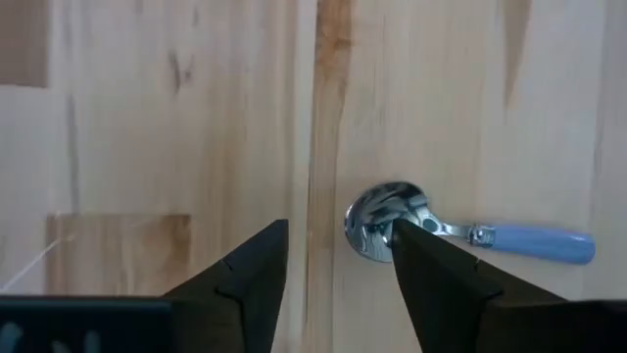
Q1. Does nudging the lilac handle located at (552,244) on its left side, as the camera sees it, move it closer or farther, relative to the iridescent spoon located at (395,200)?
A1. Farther.

Q2. Seen from the camera, is the motion left or right when the hand shifts sideways from where the lilac handle located at (552,244) is to where the iridescent spoon located at (395,200) is?
A2. Left.

